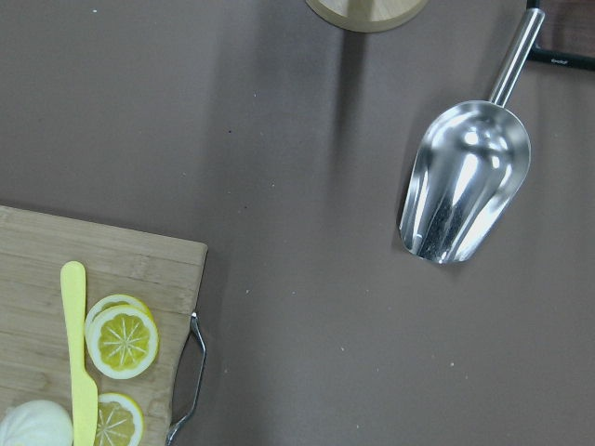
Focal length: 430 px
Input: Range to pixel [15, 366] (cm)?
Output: Approximately 37.4 centimeters
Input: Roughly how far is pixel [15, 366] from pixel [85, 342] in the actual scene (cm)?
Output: Approximately 6.7 centimeters
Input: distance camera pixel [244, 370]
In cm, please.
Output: Approximately 39.4 centimeters
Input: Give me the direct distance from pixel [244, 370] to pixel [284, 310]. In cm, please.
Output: Approximately 6.4 centimeters
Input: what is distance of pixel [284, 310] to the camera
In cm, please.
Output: Approximately 40.1 centimeters
